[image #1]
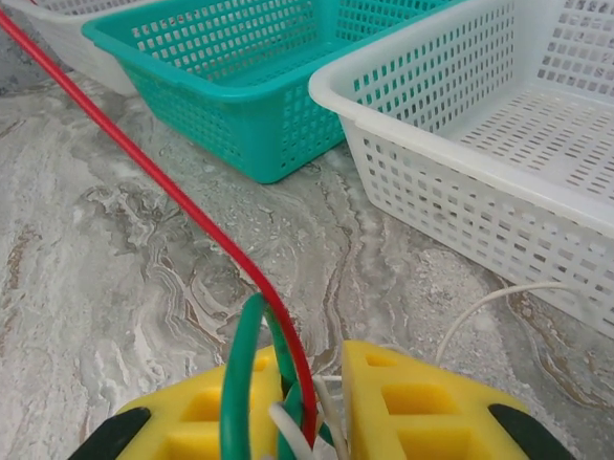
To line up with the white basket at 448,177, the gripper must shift right.
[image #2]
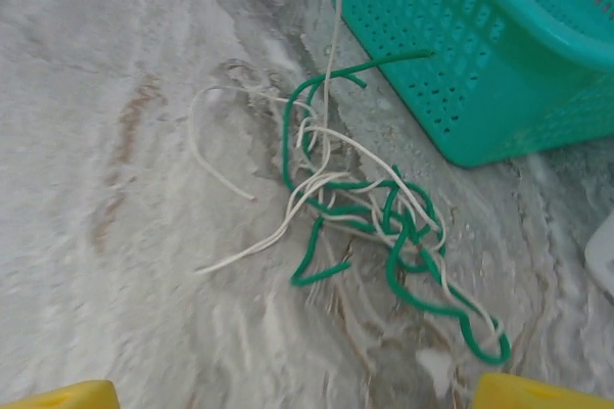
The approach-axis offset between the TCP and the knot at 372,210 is 142 mm.
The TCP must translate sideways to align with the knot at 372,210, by 45 mm to the right.
